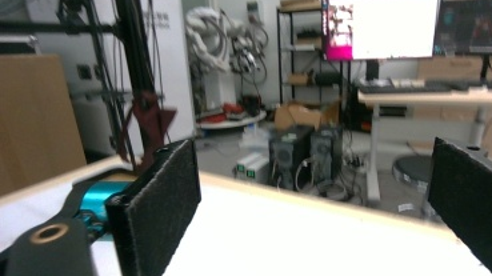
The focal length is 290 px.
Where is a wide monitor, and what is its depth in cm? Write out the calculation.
Pixel: (378, 23)
Opposite edges: (323, 27), (435, 21)
Apparent span = √((435 − 323)² + (27 − 21)²) = 112 px
True span ≈ 59.5 cm
Distance from the camera = focal length × true span / apparent span = 290 × 59.5 / 112 = 154.1 cm
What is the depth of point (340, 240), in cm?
40.7
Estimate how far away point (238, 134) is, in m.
3.252
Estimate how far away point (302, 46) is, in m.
3.281
